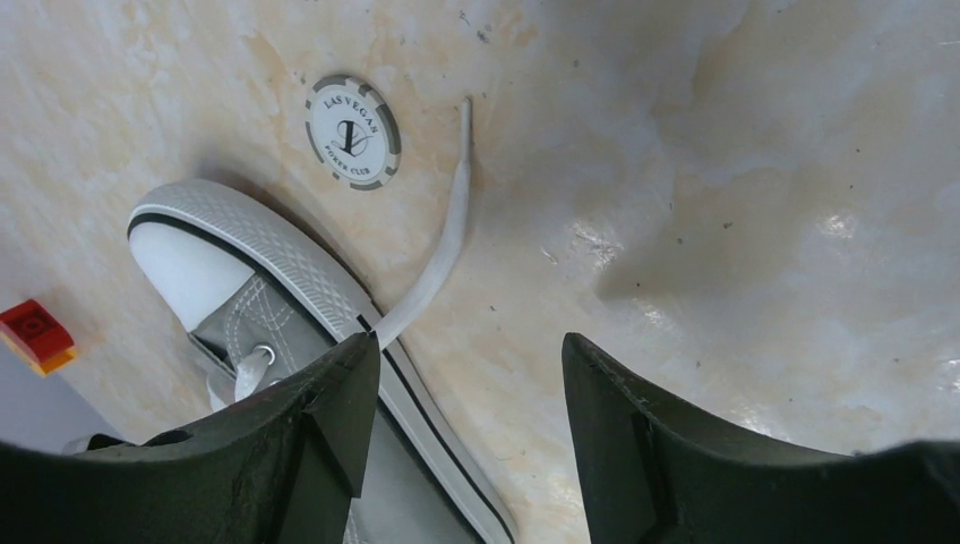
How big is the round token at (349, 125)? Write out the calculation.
Physical span ≈ 3.9 cm
Endpoints: (325, 77), (379, 186)
Span in pixels = √((379 - 325)² + (186 - 77)²) = 122 px
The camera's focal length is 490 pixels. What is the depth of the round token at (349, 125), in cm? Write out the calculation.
Depth = focal length × physical span / span in pixels = 490 × 3.9 / 122 = 15.7 cm
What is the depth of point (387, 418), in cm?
21.1
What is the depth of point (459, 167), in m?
0.154
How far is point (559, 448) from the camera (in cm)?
20.7
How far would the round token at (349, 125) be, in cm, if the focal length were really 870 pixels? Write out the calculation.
Depth = focal length × physical span / span in pixels = 870 × 3.9 / 122 = 27.8 cm
